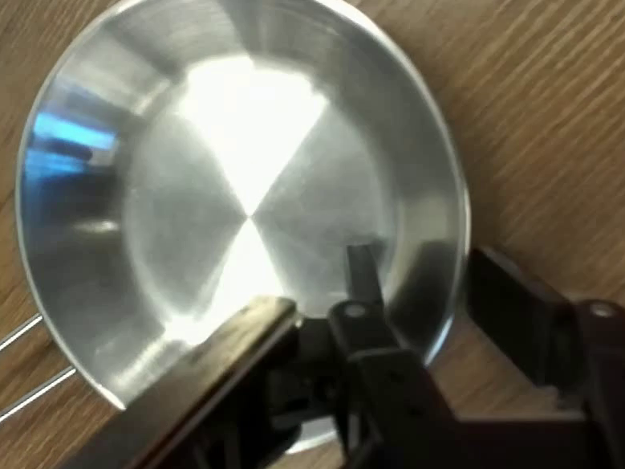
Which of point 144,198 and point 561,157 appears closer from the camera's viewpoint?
point 561,157

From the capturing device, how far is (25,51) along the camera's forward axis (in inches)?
8.31

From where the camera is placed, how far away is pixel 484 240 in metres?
0.179

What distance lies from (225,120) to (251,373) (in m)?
0.107

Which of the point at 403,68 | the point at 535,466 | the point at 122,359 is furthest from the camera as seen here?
the point at 122,359

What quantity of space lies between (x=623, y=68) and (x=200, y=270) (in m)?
0.144

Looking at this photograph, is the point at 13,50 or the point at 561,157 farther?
the point at 13,50

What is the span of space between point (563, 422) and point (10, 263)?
0.206m

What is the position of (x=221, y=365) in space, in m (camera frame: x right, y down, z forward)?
(-0.016, 0.024, 0.107)

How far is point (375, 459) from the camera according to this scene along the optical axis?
86mm

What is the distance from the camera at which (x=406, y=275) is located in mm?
178

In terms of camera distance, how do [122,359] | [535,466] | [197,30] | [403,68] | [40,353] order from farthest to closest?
[40,353]
[122,359]
[197,30]
[403,68]
[535,466]

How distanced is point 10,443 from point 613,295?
229 mm

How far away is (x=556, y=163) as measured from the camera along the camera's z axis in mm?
169

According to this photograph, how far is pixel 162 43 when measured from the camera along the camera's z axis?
0.181 metres

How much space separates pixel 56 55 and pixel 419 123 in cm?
13.2

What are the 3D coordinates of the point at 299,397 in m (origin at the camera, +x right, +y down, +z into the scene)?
(-0.003, 0.033, 0.121)

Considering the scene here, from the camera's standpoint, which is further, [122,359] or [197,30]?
[122,359]

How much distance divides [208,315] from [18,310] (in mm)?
80

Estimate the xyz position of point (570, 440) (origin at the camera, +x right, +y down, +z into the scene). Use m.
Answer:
(0.039, 0.031, 0.088)

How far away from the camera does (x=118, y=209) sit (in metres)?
0.205

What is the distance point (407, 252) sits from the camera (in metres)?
0.178

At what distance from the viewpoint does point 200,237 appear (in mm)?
201
